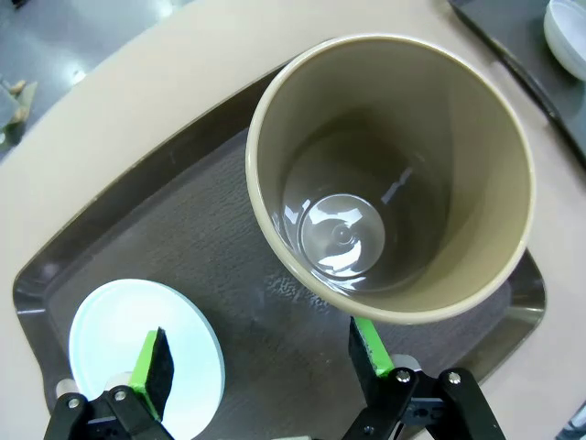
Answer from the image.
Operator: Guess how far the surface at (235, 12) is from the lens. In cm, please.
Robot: 29.7 cm
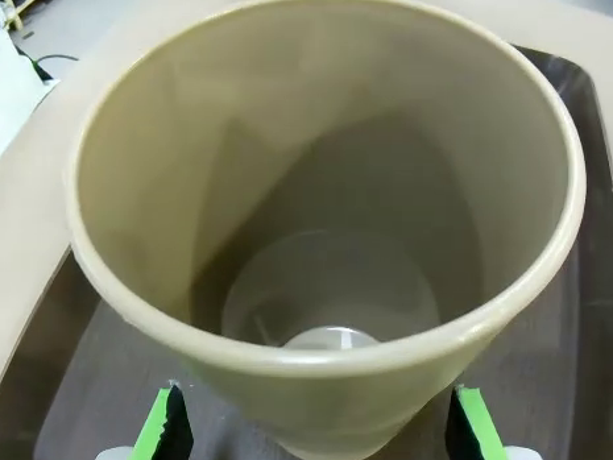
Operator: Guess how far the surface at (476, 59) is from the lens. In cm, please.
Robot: 9.2 cm
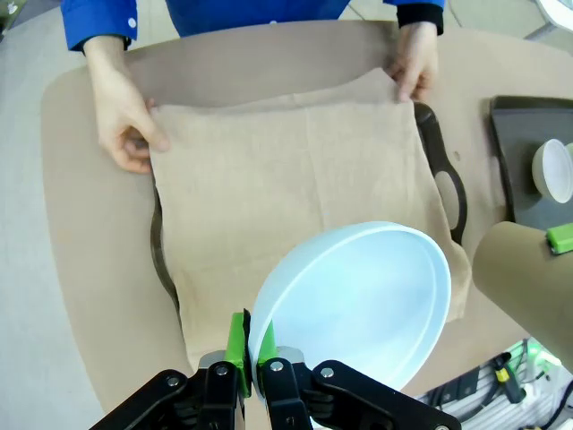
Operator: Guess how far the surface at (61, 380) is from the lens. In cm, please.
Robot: 115.0 cm
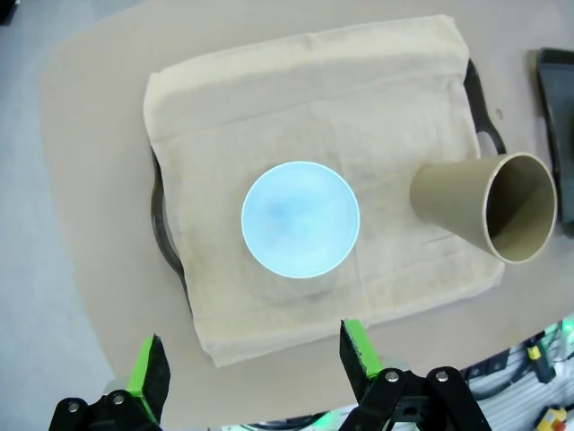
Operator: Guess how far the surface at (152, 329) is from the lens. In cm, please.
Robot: 39.0 cm
